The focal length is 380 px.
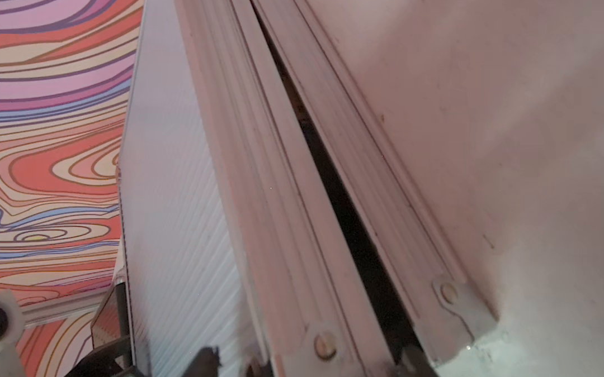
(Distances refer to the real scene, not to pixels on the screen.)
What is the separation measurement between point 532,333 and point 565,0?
0.090 m

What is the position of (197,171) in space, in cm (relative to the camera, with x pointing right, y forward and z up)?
(-3.9, 14.1, 0.7)

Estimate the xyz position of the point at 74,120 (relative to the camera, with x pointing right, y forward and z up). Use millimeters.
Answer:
(-306, 504, 87)

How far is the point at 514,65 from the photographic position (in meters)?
0.110

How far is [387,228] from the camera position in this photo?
0.128 meters

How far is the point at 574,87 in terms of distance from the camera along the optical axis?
9.8 cm

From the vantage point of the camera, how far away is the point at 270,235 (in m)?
0.110

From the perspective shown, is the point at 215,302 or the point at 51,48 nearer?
the point at 215,302

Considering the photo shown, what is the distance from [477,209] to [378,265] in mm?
37

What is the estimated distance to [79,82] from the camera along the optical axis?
0.461 meters

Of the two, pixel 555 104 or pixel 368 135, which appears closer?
pixel 555 104

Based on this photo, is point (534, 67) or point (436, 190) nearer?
point (534, 67)

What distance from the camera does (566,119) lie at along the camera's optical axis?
101 mm

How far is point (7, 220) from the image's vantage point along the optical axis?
0.613 metres

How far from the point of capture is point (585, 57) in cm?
9.5

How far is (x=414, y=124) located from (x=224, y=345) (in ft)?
0.319

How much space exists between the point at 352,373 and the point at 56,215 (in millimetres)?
696

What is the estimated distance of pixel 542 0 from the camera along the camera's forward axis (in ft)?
0.333

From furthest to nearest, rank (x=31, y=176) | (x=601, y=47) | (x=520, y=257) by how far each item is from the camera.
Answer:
(x=31, y=176), (x=520, y=257), (x=601, y=47)

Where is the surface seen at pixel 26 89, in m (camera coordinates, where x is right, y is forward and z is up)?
(-0.327, 0.444, 0.111)

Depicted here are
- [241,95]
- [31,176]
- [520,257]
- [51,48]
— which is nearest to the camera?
[520,257]

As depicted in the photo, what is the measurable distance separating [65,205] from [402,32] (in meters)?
0.660

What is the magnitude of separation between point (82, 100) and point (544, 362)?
0.536 meters
